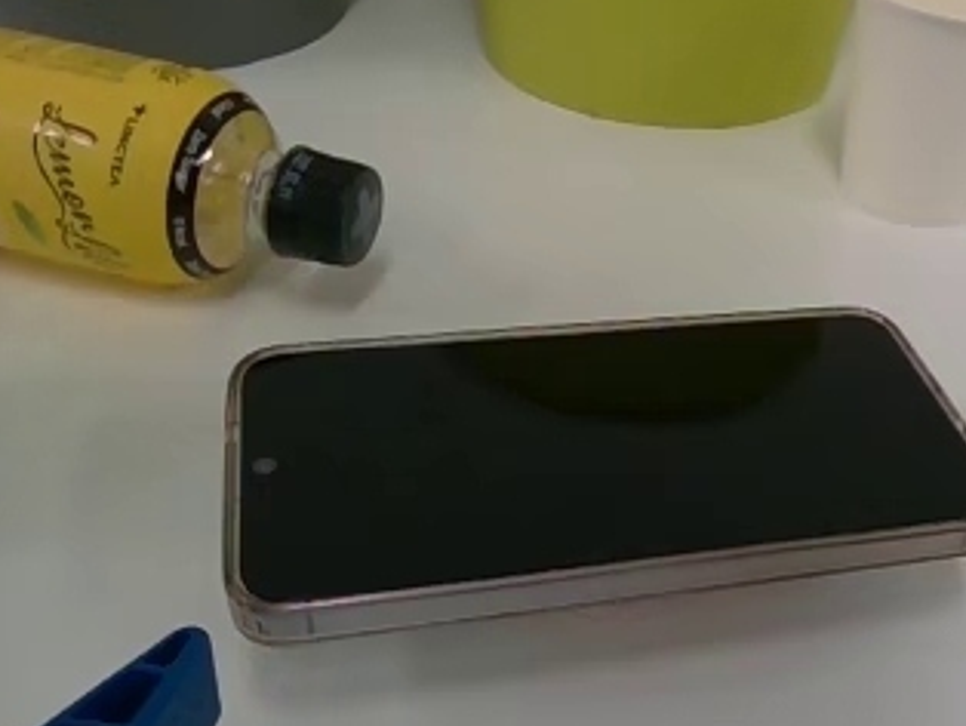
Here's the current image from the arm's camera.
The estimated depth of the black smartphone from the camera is 25.8 centimetres.
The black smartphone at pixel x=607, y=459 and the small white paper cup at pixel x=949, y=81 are 20.7 centimetres apart.
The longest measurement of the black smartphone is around 16.3 centimetres.
